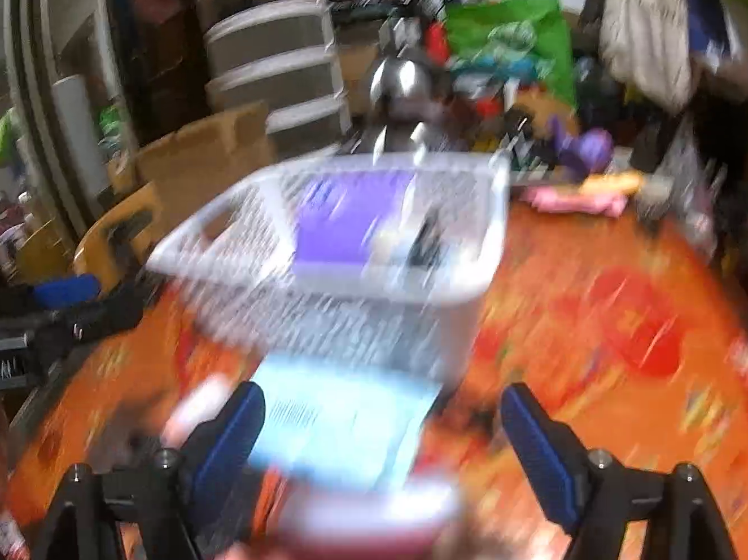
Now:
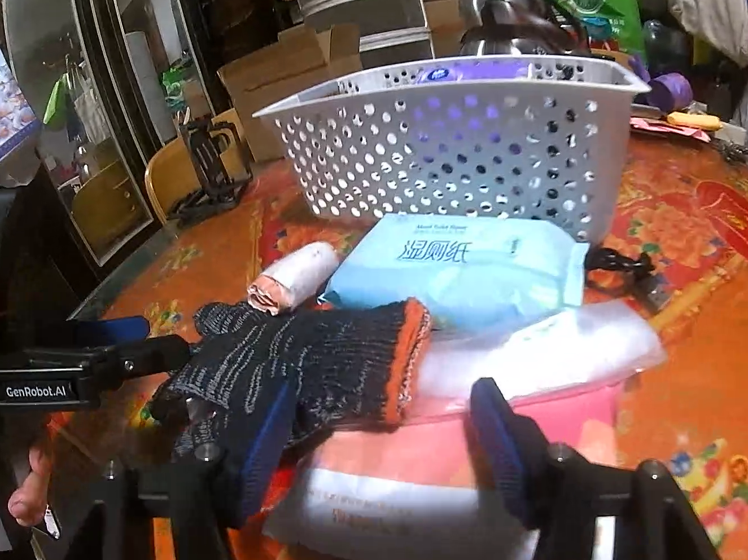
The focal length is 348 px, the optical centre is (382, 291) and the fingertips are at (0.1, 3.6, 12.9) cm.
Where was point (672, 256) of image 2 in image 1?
[537, 382]
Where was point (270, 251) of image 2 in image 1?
[181, 373]
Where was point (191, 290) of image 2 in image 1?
[120, 405]
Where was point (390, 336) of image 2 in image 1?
[252, 502]
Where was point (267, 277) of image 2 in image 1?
[174, 422]
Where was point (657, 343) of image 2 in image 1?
[474, 499]
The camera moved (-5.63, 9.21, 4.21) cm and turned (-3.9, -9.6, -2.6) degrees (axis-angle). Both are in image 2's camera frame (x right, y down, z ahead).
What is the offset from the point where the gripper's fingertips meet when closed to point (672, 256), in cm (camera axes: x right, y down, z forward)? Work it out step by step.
Match in image 1: (537, 382)
Lens distortion: too large to triangulate
Estimated depth: about 19.6 cm
Right of the camera: about 22.2 cm
Down from the camera: about -2.7 cm
From the fingertips = (right, down, depth) - fingertips = (22.2, -2.7, 19.6) - (0.1, 3.6, 12.9) = (22.1, -6.3, 6.7) cm
Would the fingertips close on that exact spot? no
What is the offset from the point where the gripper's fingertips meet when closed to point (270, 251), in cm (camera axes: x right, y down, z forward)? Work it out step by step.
Match in image 1: (181, 373)
Lens distortion: too large to triangulate
Estimated depth: about 32.3 cm
Right of the camera: about -10.9 cm
Down from the camera: about -3.8 cm
From the fingertips = (right, down, depth) - fingertips = (-10.9, -3.8, 32.3) - (0.1, 3.6, 12.9) = (-11.0, -7.4, 19.4) cm
Would the fingertips close on that exact spot? no
